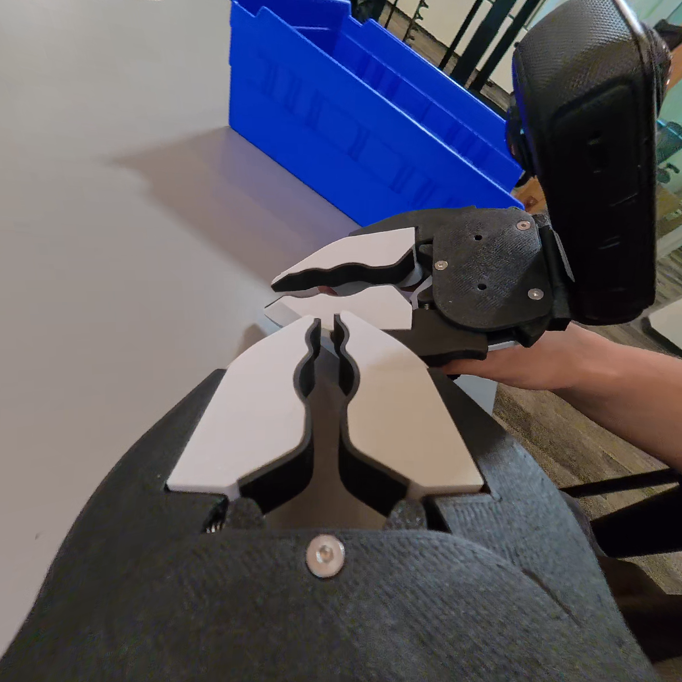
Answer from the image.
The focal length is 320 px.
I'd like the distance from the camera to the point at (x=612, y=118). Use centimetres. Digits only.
7.5
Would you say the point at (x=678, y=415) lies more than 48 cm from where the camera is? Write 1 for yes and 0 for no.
0
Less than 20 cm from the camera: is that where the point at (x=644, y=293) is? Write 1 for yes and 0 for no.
1
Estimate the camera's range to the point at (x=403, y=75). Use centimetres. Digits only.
38.6
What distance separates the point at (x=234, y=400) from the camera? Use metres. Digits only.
0.084
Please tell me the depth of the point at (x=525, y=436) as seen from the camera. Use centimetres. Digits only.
132.2
